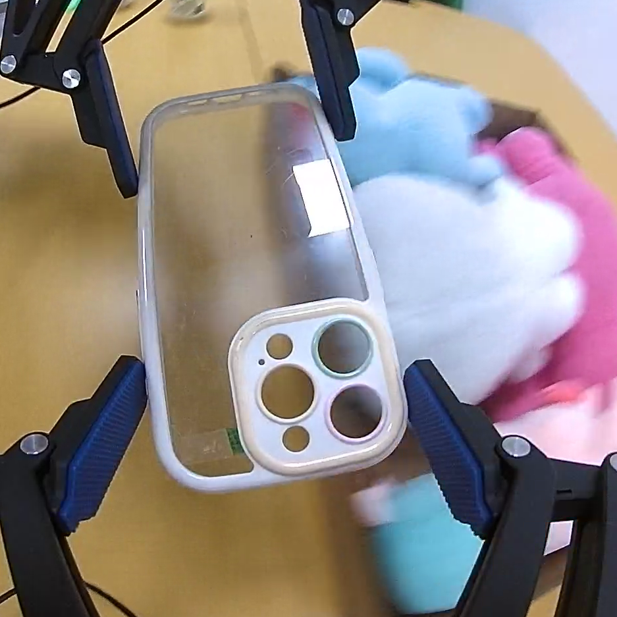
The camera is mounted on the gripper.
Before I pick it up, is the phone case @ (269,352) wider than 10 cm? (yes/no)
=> No
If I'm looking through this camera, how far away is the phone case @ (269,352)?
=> 0.131 m
